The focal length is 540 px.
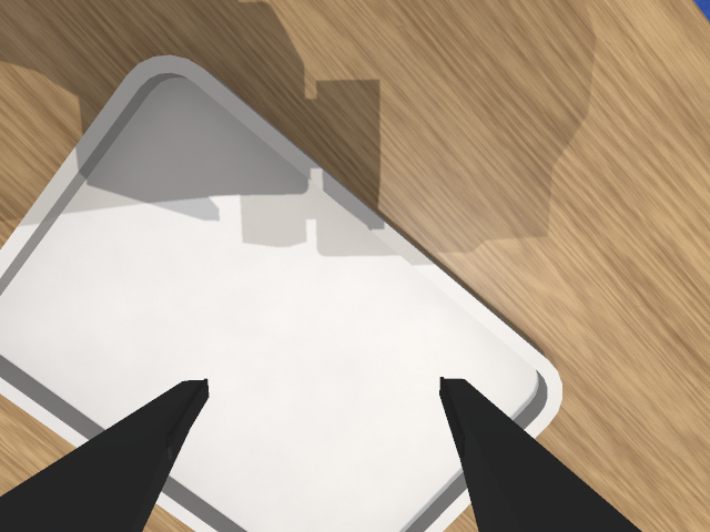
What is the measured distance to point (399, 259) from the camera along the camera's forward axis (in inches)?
10.05

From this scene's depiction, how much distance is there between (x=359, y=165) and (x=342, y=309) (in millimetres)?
69

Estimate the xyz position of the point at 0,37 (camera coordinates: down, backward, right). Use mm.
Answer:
(-101, -238, -157)

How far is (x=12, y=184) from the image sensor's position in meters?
0.251

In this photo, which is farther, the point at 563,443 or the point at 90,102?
the point at 563,443

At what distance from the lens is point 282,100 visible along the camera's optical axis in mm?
244

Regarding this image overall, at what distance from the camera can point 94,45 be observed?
0.239 m

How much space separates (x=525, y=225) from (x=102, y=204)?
0.198 metres

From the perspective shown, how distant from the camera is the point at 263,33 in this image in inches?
9.37

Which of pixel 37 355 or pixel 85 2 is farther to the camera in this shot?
pixel 37 355

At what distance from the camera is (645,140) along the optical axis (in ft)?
0.812

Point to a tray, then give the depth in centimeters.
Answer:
(252, 314), 26.0 centimeters

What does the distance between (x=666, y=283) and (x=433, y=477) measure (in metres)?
0.150

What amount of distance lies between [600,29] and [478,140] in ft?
0.231

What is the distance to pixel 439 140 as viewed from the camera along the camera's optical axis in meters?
0.247

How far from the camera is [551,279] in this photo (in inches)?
10.25

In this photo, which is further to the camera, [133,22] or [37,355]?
[37,355]

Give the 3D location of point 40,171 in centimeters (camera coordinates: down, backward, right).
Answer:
(-4.4, -25.0, -14.6)
